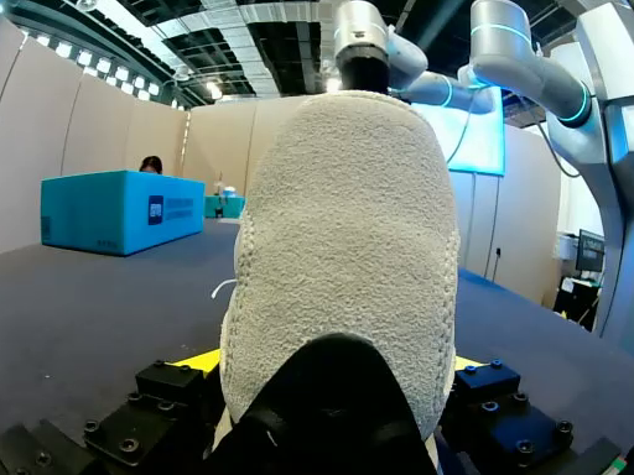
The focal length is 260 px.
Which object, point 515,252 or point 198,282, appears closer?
point 198,282

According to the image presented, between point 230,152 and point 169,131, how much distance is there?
2.578ft

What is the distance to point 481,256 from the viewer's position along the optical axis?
2.079m

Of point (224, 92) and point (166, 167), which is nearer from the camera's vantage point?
point (166, 167)

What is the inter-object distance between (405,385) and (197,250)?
0.474 m

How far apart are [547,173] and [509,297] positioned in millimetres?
2687

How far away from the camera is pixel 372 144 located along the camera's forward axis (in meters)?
0.056

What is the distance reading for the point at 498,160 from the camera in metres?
1.249

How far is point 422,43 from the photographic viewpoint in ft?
11.425

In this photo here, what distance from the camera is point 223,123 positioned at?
2.384m

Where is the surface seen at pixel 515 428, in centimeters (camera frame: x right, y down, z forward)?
(4.8, 4.6, 3.6)

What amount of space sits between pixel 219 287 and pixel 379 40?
447mm

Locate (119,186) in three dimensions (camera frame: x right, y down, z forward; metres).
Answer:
(-0.318, -0.087, 0.328)

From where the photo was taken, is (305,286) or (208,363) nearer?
(305,286)

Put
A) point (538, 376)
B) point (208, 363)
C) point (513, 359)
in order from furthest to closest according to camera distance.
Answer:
point (513, 359) → point (538, 376) → point (208, 363)

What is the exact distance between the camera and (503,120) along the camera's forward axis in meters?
1.200

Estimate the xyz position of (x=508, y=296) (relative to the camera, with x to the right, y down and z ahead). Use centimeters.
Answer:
(29.3, 8.7, 31.7)

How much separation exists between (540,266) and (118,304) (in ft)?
10.103

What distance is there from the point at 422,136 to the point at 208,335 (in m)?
0.186

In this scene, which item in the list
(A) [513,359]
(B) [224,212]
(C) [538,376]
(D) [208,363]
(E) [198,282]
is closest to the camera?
(D) [208,363]

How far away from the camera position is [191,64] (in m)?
4.354

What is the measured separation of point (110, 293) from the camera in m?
0.207

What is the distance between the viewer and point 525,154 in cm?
188.5
